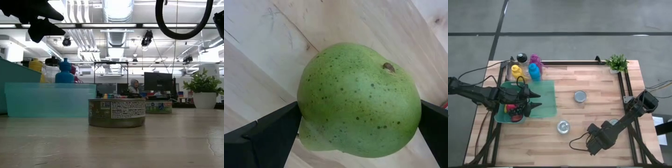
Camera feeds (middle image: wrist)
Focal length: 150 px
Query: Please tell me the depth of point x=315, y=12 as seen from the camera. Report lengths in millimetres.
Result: Approximately 122 millimeters
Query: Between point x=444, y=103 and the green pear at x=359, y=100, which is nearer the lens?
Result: The green pear at x=359, y=100
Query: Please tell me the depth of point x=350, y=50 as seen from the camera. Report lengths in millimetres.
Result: Approximately 91 millimeters
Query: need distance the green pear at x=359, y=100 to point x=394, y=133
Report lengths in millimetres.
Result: Approximately 26 millimeters
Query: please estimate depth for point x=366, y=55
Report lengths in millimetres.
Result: Approximately 90 millimeters
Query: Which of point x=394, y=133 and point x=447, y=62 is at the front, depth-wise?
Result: Point x=394, y=133
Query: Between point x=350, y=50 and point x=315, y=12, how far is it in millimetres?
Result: Approximately 55 millimeters
